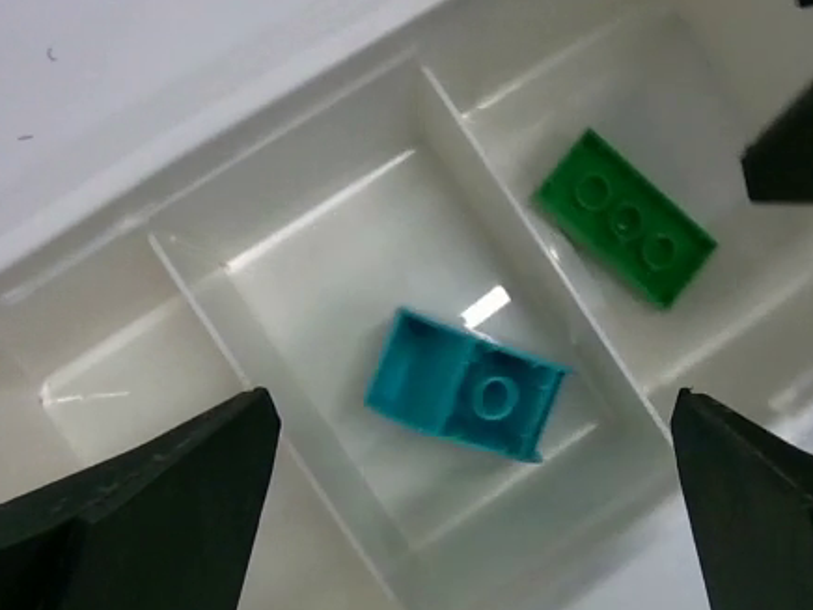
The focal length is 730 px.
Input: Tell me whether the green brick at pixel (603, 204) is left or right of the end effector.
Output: right
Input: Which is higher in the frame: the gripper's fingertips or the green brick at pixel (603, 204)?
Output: The green brick at pixel (603, 204)
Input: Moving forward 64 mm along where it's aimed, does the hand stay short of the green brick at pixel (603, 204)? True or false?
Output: True
